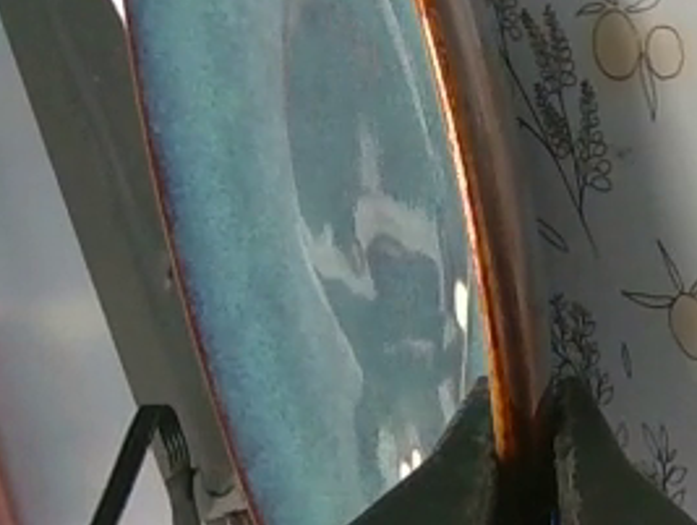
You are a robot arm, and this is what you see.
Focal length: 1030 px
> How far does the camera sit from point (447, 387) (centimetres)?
Roughly 19.0 centimetres.
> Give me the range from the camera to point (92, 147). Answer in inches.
Somewhere near 16.8 inches.
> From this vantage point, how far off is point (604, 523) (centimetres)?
It's about 8.8 centimetres away.
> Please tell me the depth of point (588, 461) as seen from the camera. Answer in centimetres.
Estimated at 10.4 centimetres.
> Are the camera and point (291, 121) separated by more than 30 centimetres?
No.
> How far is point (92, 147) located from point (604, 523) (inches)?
14.4 inches
